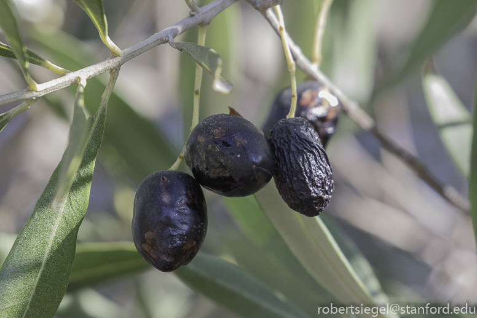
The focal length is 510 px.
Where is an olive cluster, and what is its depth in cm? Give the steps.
Position in the image: (233, 176)
Opposite edges: (134, 233), (335, 117)
Span in the image = √((335 - 134)² + (233 - 117)²) = 232 px
Physical span ≈ 4.0 cm
Distance = focal length × physical span / span in the image = 510 × 4.0 / 232 = 8.8 cm
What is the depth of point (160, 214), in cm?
8.5
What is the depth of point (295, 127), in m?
0.090
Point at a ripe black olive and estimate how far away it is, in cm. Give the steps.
Position in the image: (169, 219)
Opposite edges: (166, 270), (171, 171)
Span in the image = √((171 - 166)² + (270 - 171)²) = 99 px
Physical span ≈ 1.7 cm
Distance = focal length × physical span / span in the image = 510 × 1.7 / 99 = 8.8 cm
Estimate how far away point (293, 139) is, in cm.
8.9
